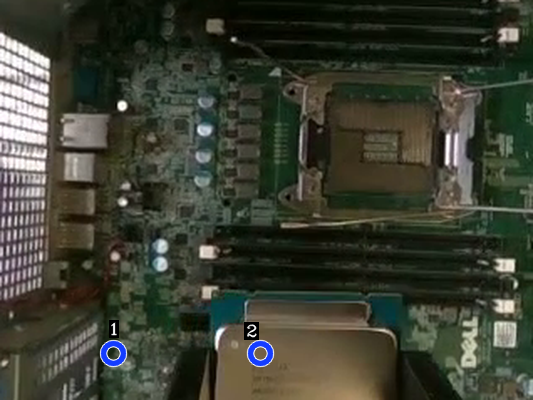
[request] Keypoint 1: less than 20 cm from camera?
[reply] no
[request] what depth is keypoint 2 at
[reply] 13.7 cm
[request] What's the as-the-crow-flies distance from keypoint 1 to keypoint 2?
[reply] 23.8 cm
